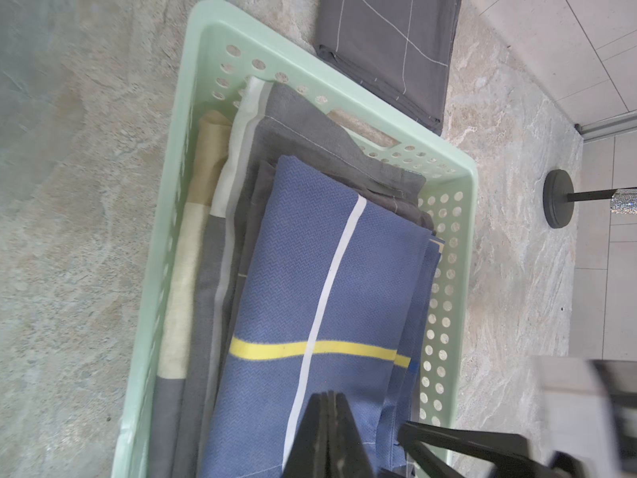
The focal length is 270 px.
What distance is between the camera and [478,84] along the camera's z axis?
392 millimetres

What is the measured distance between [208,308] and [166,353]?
38 mm

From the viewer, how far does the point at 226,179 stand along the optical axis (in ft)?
0.565

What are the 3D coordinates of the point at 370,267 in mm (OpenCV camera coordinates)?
(39, 20, 195)

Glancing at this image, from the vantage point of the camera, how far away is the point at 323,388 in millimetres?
188

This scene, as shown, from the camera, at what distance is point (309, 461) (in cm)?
6.2

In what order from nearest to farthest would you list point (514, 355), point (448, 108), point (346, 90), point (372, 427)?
point (346, 90)
point (372, 427)
point (448, 108)
point (514, 355)

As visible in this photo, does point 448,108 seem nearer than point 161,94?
No

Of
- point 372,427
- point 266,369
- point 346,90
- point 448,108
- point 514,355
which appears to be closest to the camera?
point 266,369

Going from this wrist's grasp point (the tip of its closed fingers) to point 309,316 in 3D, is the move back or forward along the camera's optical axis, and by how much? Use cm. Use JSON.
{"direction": "forward", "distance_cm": 7.8}

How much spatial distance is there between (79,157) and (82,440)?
16.6 centimetres

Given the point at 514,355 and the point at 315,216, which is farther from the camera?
the point at 514,355

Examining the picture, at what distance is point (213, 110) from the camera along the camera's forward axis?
19.4 centimetres

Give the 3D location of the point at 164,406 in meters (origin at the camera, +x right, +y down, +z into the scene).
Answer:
(-0.099, 0.101, 0.176)

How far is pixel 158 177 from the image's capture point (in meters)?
0.194

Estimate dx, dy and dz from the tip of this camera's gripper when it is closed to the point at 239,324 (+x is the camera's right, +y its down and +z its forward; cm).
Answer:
(-5.0, -0.7, 5.8)

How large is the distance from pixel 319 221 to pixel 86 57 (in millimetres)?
174

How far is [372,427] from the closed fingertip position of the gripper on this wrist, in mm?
158

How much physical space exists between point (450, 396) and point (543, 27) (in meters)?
0.549

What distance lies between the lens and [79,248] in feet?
0.572

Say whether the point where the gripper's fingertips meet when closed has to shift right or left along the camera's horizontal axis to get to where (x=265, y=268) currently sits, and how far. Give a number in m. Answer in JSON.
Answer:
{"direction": "left", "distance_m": 0.035}

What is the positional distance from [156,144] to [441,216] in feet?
0.825

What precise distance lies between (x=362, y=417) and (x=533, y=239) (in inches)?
18.95

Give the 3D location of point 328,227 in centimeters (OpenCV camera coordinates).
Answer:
(0.6, -0.6, 17.0)

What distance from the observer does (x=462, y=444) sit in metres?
0.151

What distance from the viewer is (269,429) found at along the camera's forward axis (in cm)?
16.2

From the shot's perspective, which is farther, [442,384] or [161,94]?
[442,384]
